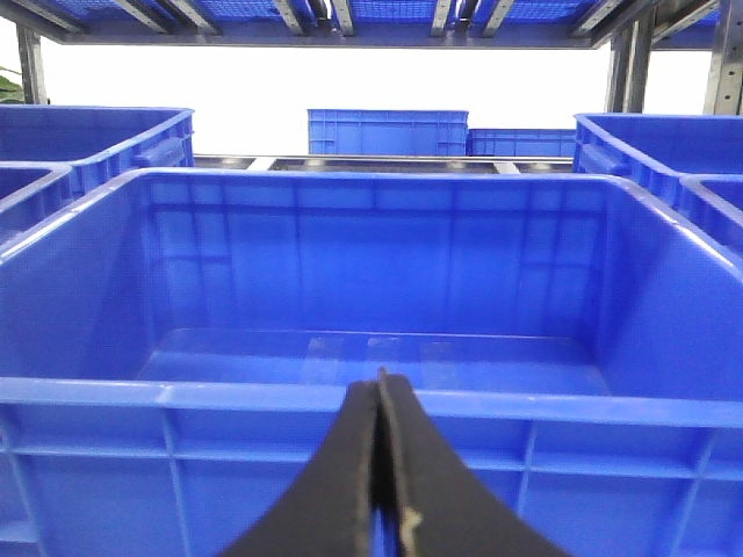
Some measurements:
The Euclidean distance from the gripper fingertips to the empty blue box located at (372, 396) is 16 mm.
